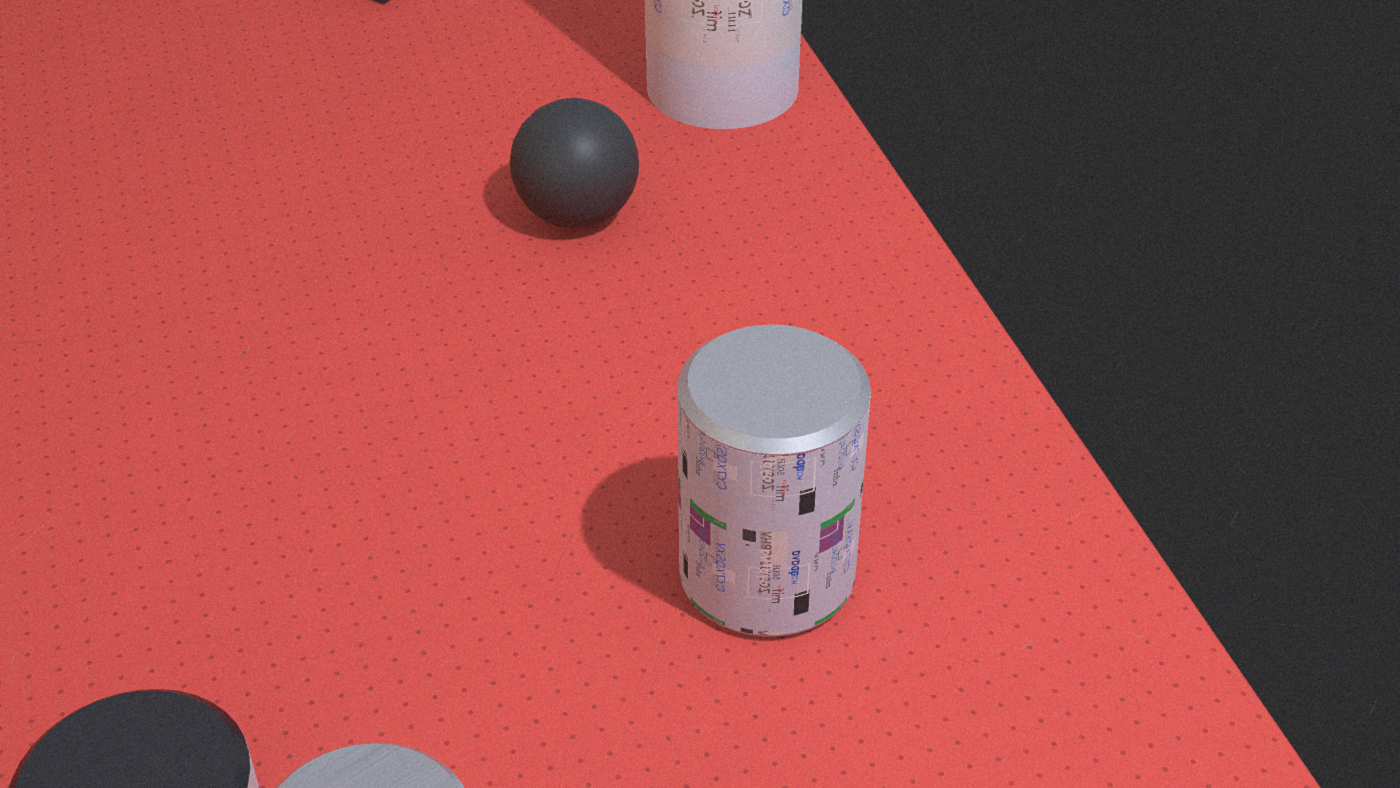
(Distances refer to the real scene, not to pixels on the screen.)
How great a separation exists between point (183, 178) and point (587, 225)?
23.0cm

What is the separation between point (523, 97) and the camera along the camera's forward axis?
103.8cm

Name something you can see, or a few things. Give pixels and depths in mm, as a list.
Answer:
- ball (574, 163): 896 mm

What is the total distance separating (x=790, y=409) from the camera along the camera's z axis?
67.4 centimetres

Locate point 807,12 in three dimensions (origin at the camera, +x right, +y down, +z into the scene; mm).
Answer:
(178, -630, 2975)

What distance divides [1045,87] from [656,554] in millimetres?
2179

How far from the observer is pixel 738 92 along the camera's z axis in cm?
99.8

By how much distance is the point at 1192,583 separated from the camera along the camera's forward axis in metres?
2.027

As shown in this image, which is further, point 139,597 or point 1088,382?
point 1088,382

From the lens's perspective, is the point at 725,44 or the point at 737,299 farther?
the point at 725,44

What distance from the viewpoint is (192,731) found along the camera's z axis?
2.149 feet

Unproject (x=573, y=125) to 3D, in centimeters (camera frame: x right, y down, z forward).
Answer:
(-6.3, -13.4, 89.9)

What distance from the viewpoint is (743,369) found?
69.1cm

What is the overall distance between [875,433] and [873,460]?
0.059 feet

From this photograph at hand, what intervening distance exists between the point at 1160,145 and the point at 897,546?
2.050 m

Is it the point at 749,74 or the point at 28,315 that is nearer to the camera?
the point at 28,315

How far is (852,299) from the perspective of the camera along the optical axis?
89.9 cm

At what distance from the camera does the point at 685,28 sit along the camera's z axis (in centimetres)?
97.6
